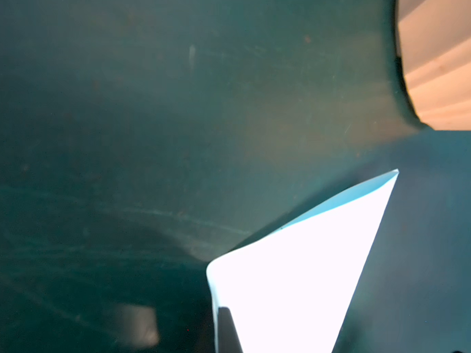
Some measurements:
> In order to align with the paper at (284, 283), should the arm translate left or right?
Easy: right.
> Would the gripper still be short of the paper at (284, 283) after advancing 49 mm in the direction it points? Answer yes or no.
no
